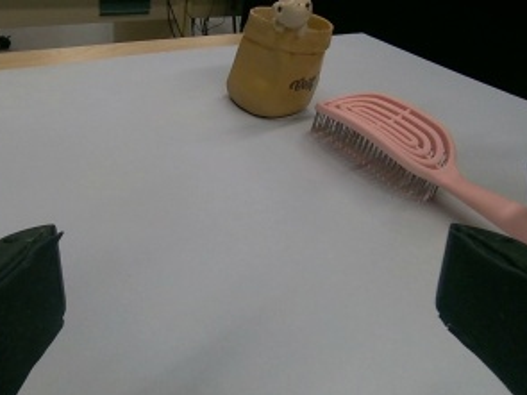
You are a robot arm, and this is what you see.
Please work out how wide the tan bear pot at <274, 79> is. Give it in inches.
2.9 in
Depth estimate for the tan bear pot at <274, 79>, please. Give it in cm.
32.8 cm
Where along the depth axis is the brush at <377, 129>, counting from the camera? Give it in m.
0.291 m
